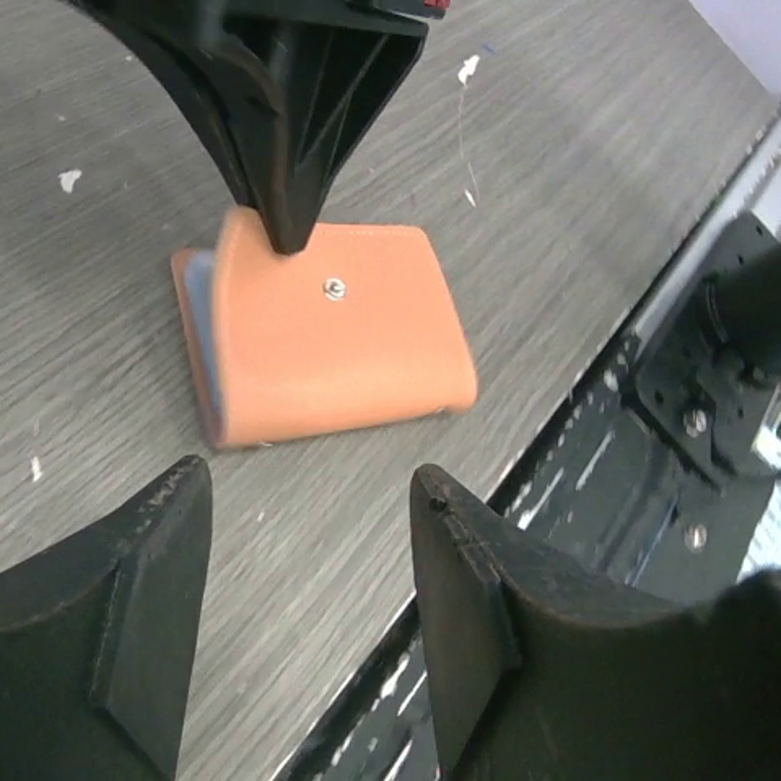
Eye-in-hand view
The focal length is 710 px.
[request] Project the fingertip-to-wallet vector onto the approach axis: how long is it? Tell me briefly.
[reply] 8.3 centimetres along the approach axis.
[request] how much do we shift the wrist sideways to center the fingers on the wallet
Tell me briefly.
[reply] 0.5 centimetres right, more or less.
